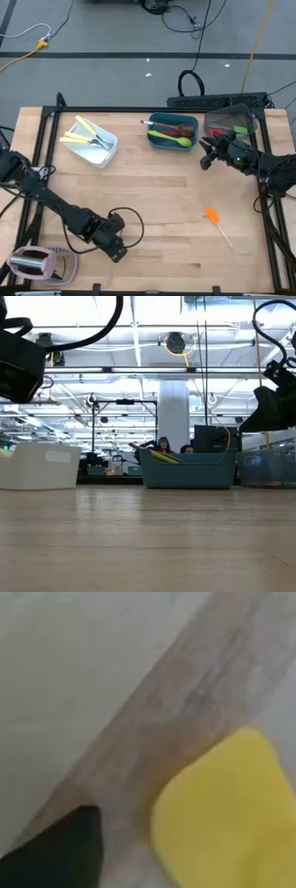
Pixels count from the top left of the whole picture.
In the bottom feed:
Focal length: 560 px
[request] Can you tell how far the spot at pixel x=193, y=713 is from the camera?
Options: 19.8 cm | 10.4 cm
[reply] 10.4 cm
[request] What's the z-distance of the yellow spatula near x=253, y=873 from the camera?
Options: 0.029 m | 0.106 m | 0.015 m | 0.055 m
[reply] 0.106 m
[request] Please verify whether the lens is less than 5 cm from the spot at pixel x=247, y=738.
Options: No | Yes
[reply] No
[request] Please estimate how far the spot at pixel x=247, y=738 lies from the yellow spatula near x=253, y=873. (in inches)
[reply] 1.0 in
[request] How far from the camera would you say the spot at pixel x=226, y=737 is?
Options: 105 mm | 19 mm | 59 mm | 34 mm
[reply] 105 mm
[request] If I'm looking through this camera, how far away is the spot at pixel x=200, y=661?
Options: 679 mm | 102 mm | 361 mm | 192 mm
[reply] 102 mm
